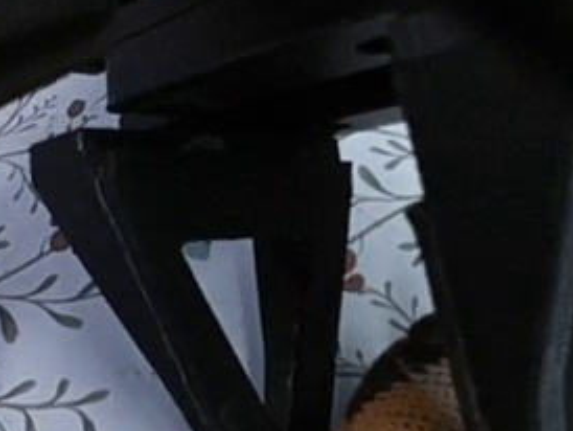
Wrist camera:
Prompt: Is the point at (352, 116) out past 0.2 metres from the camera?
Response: No

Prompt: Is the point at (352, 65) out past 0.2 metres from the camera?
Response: No

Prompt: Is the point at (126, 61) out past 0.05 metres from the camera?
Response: Yes

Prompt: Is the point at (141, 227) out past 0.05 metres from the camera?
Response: Yes

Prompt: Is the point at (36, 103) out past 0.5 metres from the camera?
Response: No

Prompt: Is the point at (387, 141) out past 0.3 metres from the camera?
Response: No

